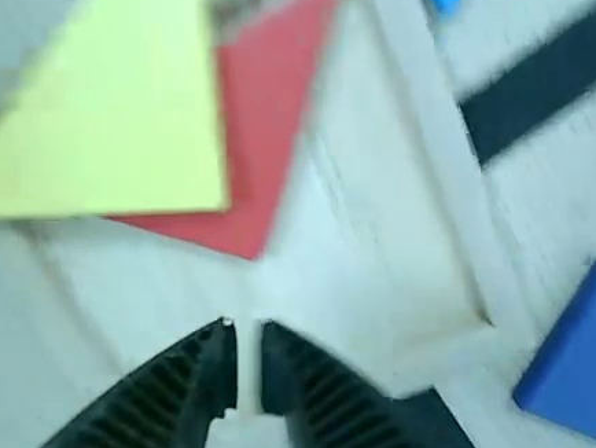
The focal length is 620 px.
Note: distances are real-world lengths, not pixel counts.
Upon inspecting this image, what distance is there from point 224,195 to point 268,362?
0.048 meters

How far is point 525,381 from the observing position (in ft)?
0.597

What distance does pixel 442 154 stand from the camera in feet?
0.527

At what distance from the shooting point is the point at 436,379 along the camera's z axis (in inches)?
7.28

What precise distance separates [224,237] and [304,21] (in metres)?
0.056

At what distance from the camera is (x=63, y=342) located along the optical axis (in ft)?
0.560

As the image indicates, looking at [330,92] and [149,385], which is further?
[330,92]

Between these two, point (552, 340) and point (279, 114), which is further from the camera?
point (552, 340)

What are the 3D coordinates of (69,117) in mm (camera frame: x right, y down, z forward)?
(-53, -25, 145)

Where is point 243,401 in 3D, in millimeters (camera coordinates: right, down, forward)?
(-16, 52, 181)

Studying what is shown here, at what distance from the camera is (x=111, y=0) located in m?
0.143

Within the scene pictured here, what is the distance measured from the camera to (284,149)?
6.15 inches

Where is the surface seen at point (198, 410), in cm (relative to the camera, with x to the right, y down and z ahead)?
(-1.7, 3.2, 10.4)

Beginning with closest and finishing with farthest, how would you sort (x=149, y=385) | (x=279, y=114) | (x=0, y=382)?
(x=149, y=385) → (x=279, y=114) → (x=0, y=382)

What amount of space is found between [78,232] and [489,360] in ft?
0.401

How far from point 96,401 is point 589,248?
138 mm

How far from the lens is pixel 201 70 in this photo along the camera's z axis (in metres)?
0.144

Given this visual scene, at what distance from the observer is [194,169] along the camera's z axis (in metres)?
0.147

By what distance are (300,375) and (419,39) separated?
0.295ft

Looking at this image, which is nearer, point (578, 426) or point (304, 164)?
point (304, 164)

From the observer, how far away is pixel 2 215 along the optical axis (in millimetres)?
148

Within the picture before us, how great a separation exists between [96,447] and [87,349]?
0.087 metres

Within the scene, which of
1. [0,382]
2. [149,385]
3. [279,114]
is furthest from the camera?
[0,382]
